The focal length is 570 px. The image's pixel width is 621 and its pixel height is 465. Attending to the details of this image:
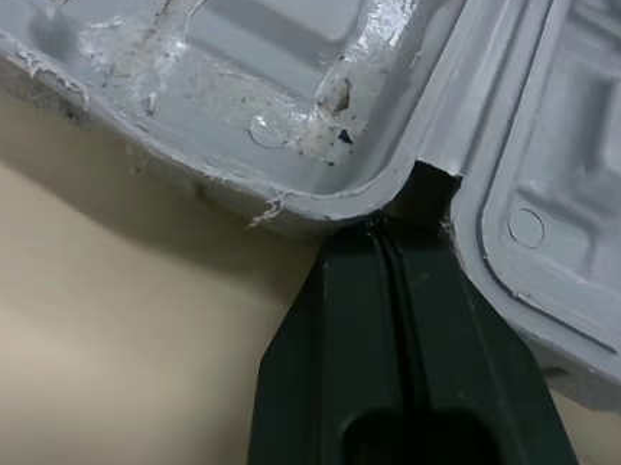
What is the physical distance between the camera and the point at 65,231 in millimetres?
95

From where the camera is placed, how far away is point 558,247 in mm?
103

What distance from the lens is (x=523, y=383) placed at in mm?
62

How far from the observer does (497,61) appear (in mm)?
98

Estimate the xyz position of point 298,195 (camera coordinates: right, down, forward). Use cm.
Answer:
(-0.2, -0.5, 7.8)

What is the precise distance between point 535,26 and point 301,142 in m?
0.051

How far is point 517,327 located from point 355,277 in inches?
1.02

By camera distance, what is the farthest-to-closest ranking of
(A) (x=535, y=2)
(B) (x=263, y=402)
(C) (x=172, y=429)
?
(A) (x=535, y=2) > (C) (x=172, y=429) > (B) (x=263, y=402)

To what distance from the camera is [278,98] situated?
10.4 cm

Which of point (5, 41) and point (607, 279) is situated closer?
point (5, 41)

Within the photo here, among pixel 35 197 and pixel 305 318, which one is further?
pixel 35 197

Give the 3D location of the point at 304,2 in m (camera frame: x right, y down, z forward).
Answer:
(-0.001, -0.045, 0.108)

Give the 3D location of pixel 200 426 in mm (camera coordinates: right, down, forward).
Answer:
(-17, 29, 88)

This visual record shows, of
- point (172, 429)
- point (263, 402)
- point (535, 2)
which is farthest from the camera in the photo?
point (535, 2)

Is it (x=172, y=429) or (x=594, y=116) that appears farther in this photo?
(x=594, y=116)

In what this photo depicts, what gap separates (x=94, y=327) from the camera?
3.59 inches

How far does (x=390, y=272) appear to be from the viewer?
0.243 ft

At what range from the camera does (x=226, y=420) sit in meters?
0.089

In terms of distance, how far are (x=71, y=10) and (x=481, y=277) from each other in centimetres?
8.4

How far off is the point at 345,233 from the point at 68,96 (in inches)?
1.74

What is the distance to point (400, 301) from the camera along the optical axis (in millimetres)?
69

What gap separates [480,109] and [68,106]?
0.065 meters
